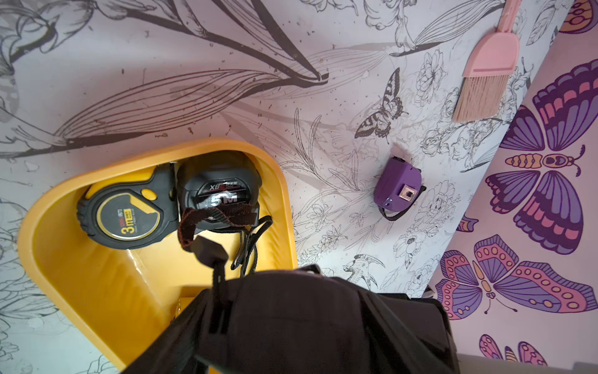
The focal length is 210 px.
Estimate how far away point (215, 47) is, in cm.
17.0
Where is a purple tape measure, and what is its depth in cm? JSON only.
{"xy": [396, 188], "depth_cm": 29.2}
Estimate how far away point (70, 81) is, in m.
0.143
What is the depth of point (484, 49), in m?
0.289
